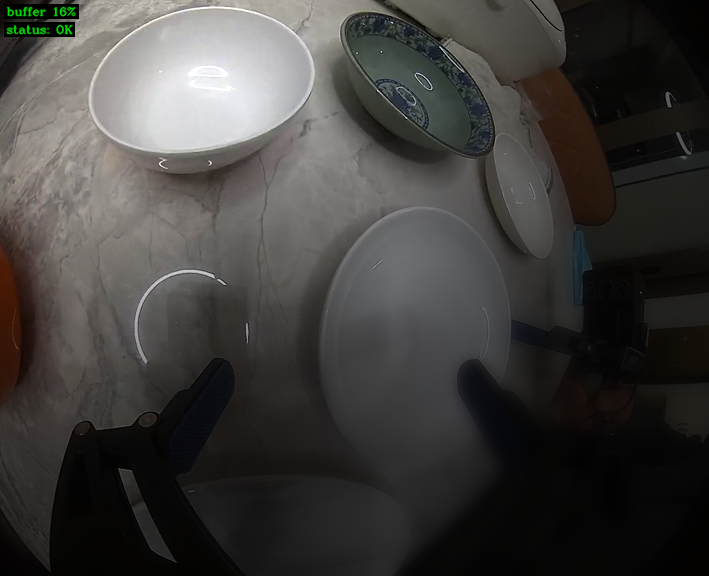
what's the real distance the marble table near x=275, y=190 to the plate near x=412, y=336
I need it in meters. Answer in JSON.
{"value_m": 0.133}
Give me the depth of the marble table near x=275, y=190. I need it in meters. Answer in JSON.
{"value_m": 0.147}
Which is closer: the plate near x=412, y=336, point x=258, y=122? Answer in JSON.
{"value": "point x=258, y=122"}
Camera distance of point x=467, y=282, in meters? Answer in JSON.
{"value_m": 0.225}
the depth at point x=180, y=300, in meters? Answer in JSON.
{"value_m": 0.118}
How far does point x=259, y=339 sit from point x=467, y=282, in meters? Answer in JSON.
{"value_m": 0.178}
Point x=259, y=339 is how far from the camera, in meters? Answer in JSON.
{"value_m": 0.137}
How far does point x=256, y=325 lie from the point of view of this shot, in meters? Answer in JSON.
{"value_m": 0.137}
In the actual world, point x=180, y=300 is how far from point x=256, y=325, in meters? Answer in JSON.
{"value_m": 0.042}
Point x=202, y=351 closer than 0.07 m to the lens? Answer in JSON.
{"value": false}
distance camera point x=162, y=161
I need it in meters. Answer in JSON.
{"value_m": 0.078}
